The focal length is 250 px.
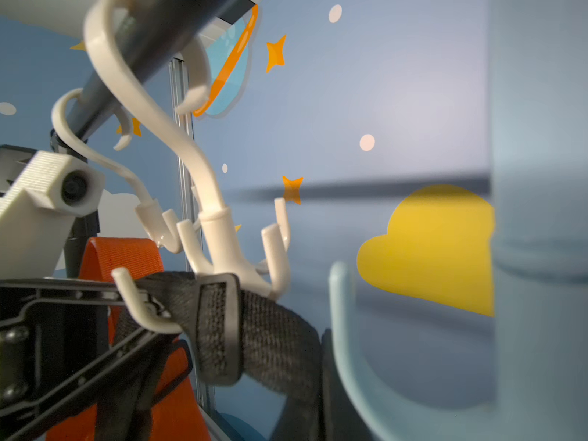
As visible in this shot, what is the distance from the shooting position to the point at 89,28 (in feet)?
0.289

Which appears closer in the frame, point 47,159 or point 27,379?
point 27,379

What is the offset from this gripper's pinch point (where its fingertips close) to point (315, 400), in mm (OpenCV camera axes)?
(-2, -3, -30)

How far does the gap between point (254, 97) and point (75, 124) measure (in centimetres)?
33.8

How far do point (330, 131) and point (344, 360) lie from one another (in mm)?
340

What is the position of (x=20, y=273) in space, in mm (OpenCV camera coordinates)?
(-155, 28, 155)

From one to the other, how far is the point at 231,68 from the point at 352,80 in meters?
0.301

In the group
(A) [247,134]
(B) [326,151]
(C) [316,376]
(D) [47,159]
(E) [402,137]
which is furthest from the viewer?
(A) [247,134]

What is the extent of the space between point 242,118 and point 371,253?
1.187ft

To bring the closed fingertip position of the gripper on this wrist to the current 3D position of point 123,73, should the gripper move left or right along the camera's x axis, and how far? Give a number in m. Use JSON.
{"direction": "left", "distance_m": 0.068}

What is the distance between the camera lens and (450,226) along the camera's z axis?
0.276 m

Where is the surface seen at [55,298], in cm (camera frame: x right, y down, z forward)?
(-11.8, 3.6, 13.4)

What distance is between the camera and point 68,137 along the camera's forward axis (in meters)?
0.174

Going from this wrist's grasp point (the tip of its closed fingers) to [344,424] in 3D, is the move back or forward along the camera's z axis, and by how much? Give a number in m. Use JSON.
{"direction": "back", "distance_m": 0.038}

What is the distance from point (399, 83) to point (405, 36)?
5.1 cm

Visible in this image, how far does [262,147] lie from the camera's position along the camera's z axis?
1.573ft

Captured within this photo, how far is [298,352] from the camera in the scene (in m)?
0.077

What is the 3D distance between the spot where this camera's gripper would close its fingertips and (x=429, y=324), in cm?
28.0

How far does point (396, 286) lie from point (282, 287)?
0.914 ft

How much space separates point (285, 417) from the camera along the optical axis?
0.063 m

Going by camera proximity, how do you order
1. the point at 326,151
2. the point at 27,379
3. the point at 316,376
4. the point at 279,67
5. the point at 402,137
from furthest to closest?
the point at 279,67 > the point at 326,151 > the point at 402,137 > the point at 27,379 > the point at 316,376

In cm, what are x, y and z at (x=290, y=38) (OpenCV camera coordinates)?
(-0.4, -28.2, 40.1)

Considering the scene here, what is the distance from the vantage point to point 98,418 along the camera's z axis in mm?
131

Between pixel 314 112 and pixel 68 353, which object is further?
pixel 314 112

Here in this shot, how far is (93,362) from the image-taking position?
13.0cm

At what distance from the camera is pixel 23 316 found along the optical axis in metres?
0.130

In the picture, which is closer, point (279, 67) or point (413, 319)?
point (413, 319)
